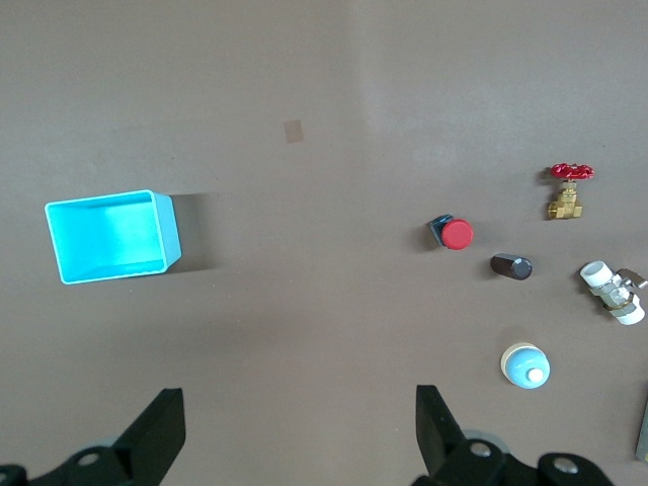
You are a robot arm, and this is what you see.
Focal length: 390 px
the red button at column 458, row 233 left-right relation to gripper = right
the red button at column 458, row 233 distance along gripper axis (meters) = 0.33
